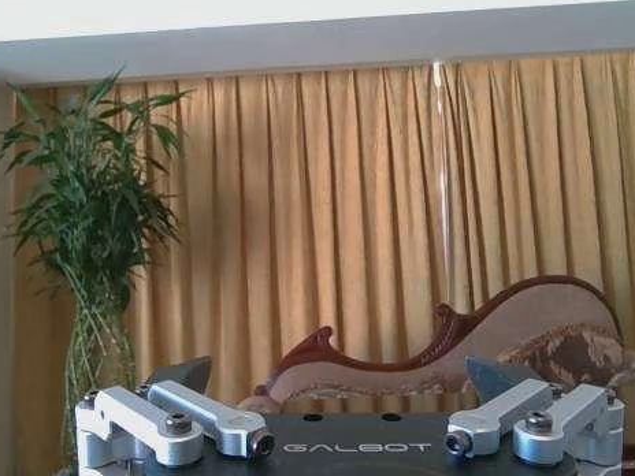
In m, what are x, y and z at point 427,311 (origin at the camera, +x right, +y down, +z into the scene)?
(0.616, 0.410, 3.019)

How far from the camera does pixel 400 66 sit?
3.196 m

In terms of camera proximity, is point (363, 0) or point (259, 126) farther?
point (259, 126)

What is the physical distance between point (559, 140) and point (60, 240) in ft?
9.013

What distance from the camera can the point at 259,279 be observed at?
10.194 feet

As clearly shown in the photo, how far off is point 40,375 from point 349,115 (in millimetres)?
2338

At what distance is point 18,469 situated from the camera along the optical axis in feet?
9.881

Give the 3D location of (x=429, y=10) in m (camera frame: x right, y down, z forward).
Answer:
(0.493, -1.010, 2.387)

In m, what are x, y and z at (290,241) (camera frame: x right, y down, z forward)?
(-0.155, 0.020, 3.126)

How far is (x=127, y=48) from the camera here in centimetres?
259.5

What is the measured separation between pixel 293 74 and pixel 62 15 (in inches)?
50.67

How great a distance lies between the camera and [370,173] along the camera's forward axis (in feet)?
10.342

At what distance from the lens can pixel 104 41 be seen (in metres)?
2.505

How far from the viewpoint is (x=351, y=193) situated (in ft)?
10.256

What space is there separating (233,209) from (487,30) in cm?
165.5

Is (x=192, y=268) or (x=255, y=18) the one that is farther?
(x=192, y=268)

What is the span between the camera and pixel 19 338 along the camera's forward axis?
10.075 feet

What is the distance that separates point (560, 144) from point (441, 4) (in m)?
1.284

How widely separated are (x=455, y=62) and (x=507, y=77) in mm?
326

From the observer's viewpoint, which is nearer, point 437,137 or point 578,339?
point 578,339

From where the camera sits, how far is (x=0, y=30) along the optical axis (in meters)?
2.421
